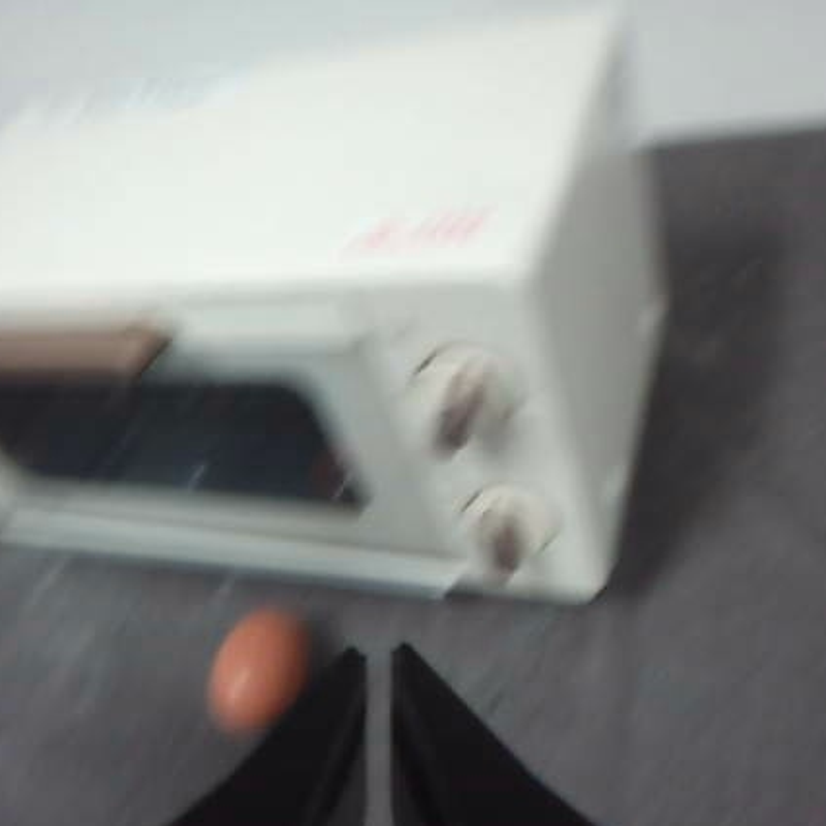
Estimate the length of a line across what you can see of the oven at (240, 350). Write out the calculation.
Real size ~ 24.9 cm
Endpoints: (205, 91), (271, 571)
Apparent size = sqrt((271 - 205)**2 + (571 - 91)**2) = 485 px
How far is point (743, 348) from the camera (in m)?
0.495
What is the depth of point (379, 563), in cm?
41.9
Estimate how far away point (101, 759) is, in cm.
42.8
